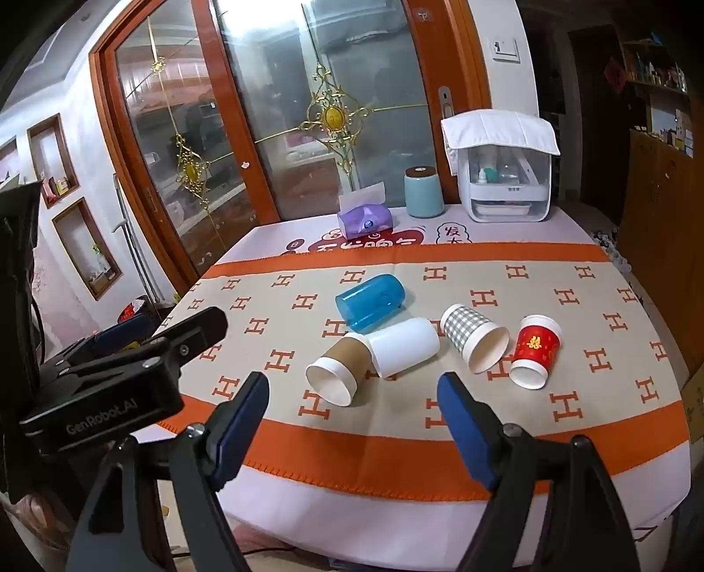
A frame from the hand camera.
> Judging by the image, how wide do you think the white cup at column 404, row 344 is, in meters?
Probably around 0.060 meters.
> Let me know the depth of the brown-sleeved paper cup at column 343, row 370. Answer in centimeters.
The camera is 31.6 centimeters from the brown-sleeved paper cup at column 343, row 370.
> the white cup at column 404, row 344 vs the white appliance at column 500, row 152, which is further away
The white appliance, by depth.
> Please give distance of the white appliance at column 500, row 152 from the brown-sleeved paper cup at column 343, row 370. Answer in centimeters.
Looks like 62.7 centimeters.
